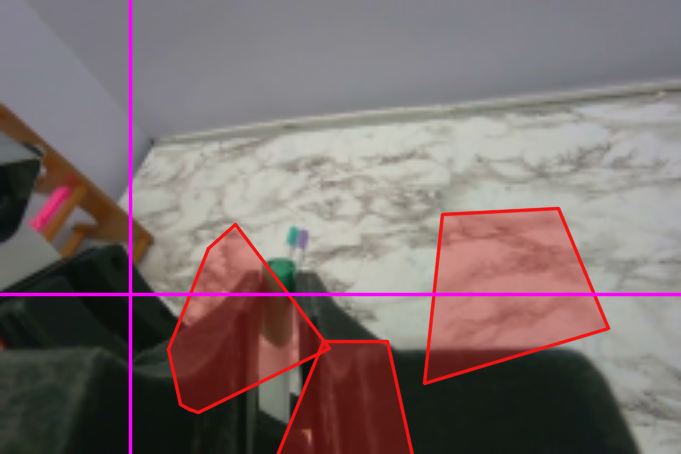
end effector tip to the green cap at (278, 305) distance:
1.1 centimetres.
